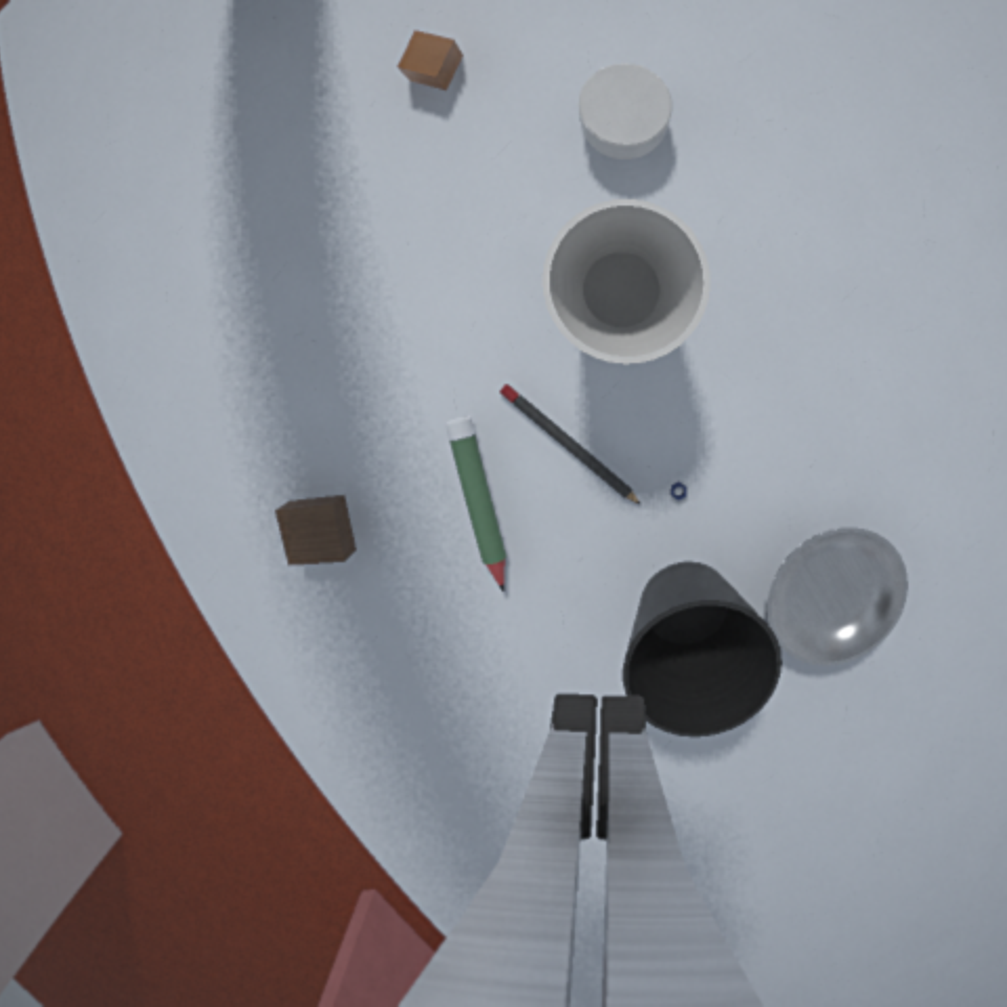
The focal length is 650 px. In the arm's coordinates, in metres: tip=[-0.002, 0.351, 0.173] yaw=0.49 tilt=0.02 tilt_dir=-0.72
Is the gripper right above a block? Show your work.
Block: at (315, 531)
Spot straight below the gripper: (604, 476)
Offset right in the image ≈ -0.183 m
Offset up in the image ≈ -0.036 m
Image right, in the arm's axes = (cos(yaw), sin(yaw)) = (cos(0.49), sin(0.49)) = (0.882, 0.471)
Image up, in the arm's axes = (-sin(yaw), cos(yaw)) = (-0.471, 0.882)
Move = offset right × image right + offset up × image up = -0.183 × (0.882, 0.471) + (-0.036) × (-0.471, 0.882) = (-0.144, -0.118) m
New position = tip + move = (-0.002, 0.351) + (-0.144, -0.118) = (-0.146, 0.233) m
Distance to move = √((-0.144)² + (-0.118)²) = 0.186 m
Lined up (within 0.02 m)? 0.186 ≥ 0.02, so no
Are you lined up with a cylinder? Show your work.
Cylinder: at (624, 110)
Spot straight below the gripper: (604, 476)
Offset right in the image ≈ 0.006 m
Offset up in the image ≈ 0.212 m
Image right, in the arm's axes = (cos(yaw), sin(yaw)) = (cos(0.49), sin(0.49)) = (0.882, 0.471)
Image up, in the arm's axes = (-sin(yaw), cos(yaw)) = (-0.471, 0.882)
Move = offset right × image right + offset up × image up = 0.006 × (0.882, 0.471) + 0.212 × (-0.471, 0.882) = (-0.095, 0.190) m
New position = tip + move = (-0.002, 0.351) + (-0.095, 0.190) = (-0.097, 0.541) m
Distance to move = √((-0.095)² + 0.190²) = 0.212 m
Lined up (within 0.02 m)? 0.212 ≥ 0.02, so no
